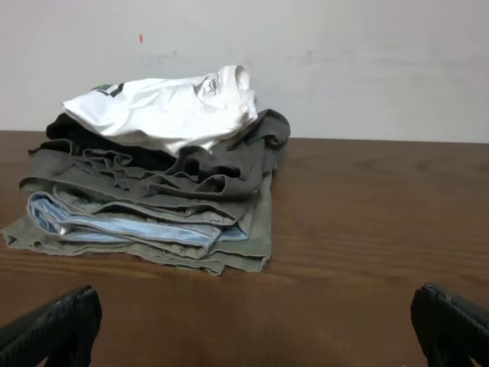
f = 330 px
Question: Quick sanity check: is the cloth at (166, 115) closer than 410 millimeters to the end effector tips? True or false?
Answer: True

